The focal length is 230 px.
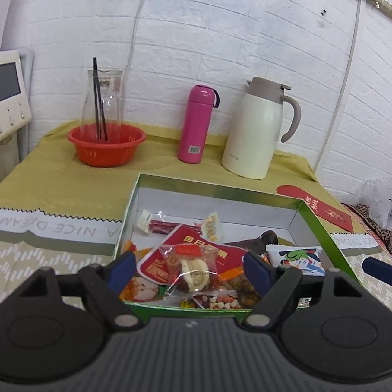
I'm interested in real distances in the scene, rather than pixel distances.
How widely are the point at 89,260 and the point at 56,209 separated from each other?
12.3cm

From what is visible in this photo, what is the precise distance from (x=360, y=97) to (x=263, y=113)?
484 millimetres

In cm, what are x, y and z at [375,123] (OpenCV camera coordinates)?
(73.2, -30.1, 66.1)

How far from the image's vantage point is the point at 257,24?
46.6 centimetres

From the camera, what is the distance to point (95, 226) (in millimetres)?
301

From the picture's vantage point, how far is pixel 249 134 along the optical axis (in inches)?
20.76

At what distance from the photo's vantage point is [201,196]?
0.342 metres

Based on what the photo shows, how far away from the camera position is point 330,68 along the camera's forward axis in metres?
0.544

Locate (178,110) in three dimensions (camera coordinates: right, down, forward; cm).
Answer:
(-4.6, -23.3, 57.6)

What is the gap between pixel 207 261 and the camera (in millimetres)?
223

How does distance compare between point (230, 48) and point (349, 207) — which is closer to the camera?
point (230, 48)

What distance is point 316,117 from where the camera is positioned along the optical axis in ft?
2.079

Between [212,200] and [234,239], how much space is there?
7.0 centimetres

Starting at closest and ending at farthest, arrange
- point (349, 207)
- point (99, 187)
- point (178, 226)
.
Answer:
1. point (178, 226)
2. point (99, 187)
3. point (349, 207)

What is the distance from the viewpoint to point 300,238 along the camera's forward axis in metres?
0.347

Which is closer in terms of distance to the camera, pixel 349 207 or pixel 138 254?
pixel 138 254

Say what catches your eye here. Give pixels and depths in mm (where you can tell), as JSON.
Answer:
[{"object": "clear packet", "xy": [196, 270]}, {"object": "red envelope", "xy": [325, 211], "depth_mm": 505}, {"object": "red bowl", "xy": [107, 146], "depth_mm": 407}, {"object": "glass carafe", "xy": [102, 99]}, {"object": "cream thermos jug", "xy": [259, 130], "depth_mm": 517}, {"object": "red packet", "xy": [186, 238]}]

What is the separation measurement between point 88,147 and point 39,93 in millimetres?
296
